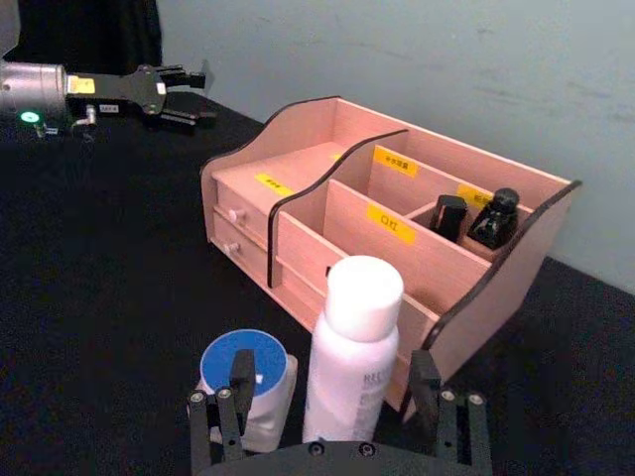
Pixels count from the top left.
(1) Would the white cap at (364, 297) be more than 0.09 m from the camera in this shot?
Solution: Yes
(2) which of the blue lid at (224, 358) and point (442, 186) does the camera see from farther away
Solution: point (442, 186)
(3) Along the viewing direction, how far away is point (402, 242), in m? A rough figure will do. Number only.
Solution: 0.31
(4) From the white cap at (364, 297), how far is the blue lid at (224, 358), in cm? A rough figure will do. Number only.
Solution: 12
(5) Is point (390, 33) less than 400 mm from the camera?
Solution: No
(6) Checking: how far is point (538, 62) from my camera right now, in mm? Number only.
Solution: 408
